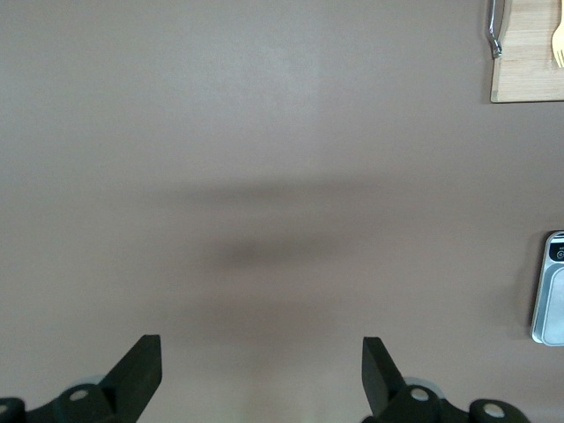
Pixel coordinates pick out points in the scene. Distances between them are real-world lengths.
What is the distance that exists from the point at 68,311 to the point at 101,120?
0.317m

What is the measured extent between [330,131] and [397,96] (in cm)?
10.8

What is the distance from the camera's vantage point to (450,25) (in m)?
0.462

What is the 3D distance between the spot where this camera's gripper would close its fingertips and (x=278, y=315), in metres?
0.422

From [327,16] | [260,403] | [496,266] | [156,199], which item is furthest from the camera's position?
[260,403]

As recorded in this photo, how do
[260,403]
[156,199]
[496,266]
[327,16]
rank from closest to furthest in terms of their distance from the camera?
[327,16] → [156,199] → [496,266] → [260,403]

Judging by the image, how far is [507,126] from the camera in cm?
50.2

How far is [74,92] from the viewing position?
467mm

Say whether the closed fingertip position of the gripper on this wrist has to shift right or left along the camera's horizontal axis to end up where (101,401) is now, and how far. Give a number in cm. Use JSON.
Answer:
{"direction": "left", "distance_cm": 4.5}

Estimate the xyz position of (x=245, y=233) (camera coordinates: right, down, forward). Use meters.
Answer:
(-0.061, 0.029, 0.532)

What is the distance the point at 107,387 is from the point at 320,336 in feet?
1.671

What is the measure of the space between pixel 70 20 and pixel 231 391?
0.624 metres

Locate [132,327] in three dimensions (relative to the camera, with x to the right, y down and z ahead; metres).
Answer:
(-0.255, 0.188, 0.568)

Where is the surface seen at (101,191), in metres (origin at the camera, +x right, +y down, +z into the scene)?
(-0.272, -0.035, 0.505)

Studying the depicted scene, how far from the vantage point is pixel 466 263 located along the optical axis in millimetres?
559

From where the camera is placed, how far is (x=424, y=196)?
52.6cm

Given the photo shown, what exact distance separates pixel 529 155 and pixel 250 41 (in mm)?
446

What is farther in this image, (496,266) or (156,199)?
(496,266)

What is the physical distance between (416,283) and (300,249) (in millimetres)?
204

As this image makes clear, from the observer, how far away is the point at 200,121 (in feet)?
1.587

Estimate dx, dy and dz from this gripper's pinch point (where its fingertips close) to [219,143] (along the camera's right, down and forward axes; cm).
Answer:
(-8.3, -16.6, 32.9)

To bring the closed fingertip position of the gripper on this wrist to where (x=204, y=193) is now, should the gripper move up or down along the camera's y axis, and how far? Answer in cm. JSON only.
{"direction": "up", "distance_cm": 9.5}

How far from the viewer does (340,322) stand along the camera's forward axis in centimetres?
58.0

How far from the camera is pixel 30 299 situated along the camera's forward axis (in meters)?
0.547

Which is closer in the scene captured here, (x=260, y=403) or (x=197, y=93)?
(x=197, y=93)

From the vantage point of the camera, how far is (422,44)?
468 millimetres
